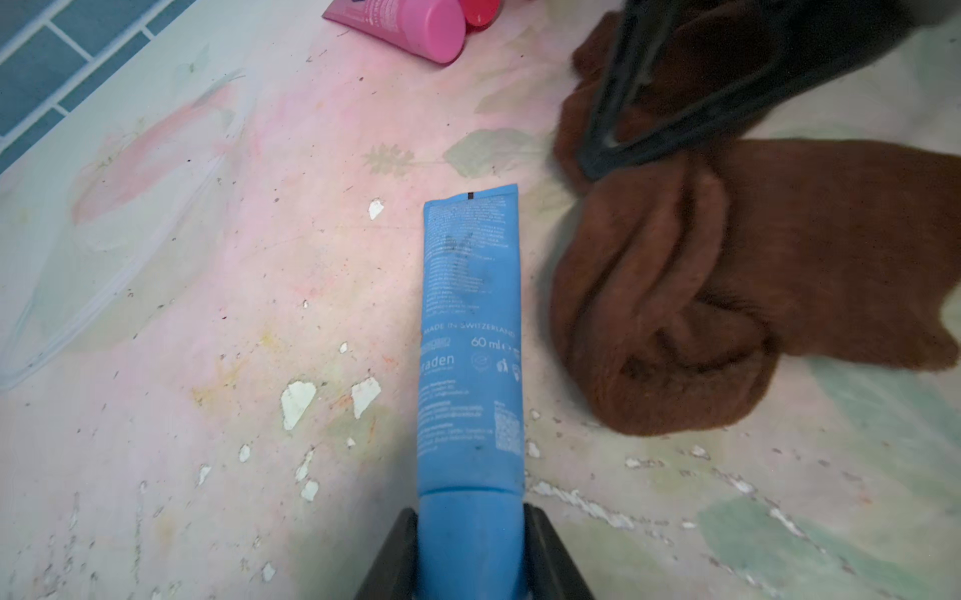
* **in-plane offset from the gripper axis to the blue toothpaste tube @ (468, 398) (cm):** left: 0.1, up: 2.4
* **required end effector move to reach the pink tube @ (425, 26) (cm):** left: 2.3, up: 13.6, forward: 15.8
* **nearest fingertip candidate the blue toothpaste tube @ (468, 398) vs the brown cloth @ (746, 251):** blue toothpaste tube
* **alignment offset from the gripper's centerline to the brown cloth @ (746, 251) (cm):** right: 8.2, up: 6.0
